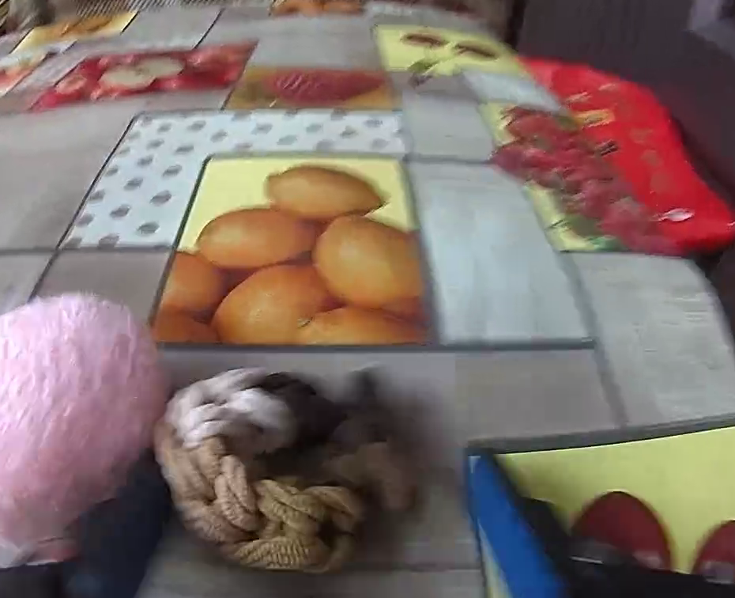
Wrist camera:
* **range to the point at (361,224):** 0.201 m
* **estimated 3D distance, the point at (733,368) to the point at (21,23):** 0.913 m
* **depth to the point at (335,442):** 0.116 m
